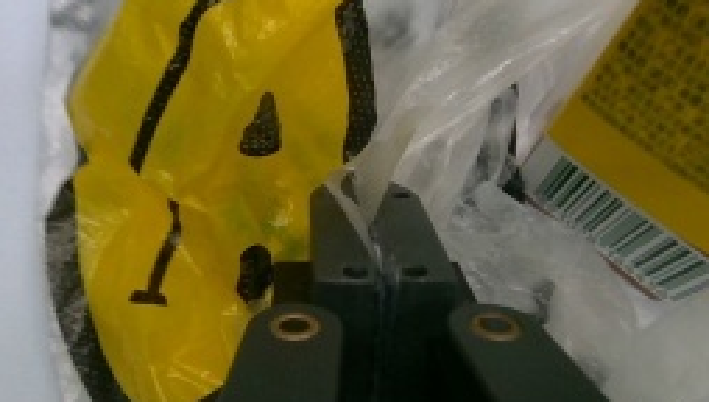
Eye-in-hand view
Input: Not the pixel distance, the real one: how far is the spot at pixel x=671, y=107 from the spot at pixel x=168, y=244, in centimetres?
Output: Close to 8 centimetres.
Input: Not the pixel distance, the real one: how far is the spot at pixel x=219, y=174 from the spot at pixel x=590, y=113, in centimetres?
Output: Close to 6 centimetres.
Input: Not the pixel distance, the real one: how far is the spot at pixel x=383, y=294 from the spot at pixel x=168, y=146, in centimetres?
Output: Close to 4 centimetres.
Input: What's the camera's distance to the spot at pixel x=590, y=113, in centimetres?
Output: I'd say 10 centimetres.
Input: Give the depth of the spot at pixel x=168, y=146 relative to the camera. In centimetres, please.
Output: The camera is 9 centimetres from the spot at pixel x=168, y=146.
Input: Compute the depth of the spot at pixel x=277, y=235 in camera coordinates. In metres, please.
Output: About 0.10 metres.
